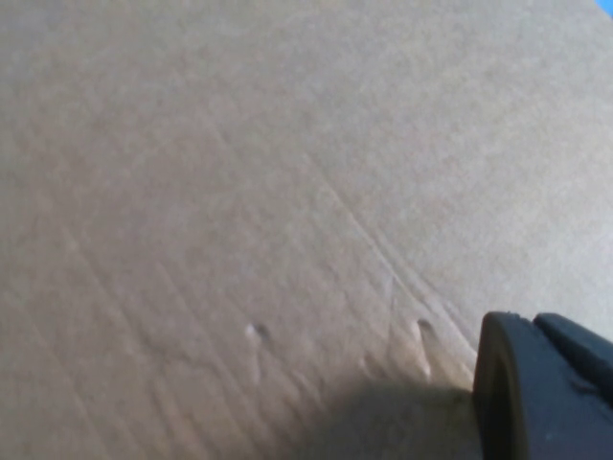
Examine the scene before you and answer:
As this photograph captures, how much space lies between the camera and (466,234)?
12.5cm

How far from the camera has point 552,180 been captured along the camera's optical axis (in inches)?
5.64

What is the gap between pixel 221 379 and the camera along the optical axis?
0.301 ft

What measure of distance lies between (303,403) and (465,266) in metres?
0.05

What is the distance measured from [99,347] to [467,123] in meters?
0.10

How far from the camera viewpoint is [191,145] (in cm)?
11.3

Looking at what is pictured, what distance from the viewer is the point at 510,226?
5.14 inches

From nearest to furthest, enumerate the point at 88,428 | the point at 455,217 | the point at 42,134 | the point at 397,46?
the point at 88,428, the point at 42,134, the point at 455,217, the point at 397,46

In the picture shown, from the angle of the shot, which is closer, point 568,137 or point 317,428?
point 317,428

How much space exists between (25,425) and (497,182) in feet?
0.35

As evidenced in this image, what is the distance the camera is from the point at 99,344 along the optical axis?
89mm

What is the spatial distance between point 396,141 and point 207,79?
0.143ft

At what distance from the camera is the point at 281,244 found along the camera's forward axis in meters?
0.11

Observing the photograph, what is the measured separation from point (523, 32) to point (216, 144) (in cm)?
10.8

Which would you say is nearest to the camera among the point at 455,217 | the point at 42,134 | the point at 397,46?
the point at 42,134

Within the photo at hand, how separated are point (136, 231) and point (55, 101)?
3.1 cm

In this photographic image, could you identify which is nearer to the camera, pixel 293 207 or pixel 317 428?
pixel 317 428

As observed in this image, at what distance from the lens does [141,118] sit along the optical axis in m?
0.11

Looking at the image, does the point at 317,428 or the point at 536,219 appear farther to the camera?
the point at 536,219

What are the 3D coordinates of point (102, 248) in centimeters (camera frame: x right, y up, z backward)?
(-3.4, -0.2, -9.7)

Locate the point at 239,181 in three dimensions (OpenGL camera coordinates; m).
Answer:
(-0.013, 0.010, -0.112)

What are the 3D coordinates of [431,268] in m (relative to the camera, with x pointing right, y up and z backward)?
(0.025, -0.007, -0.117)

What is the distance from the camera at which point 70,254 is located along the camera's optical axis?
94mm
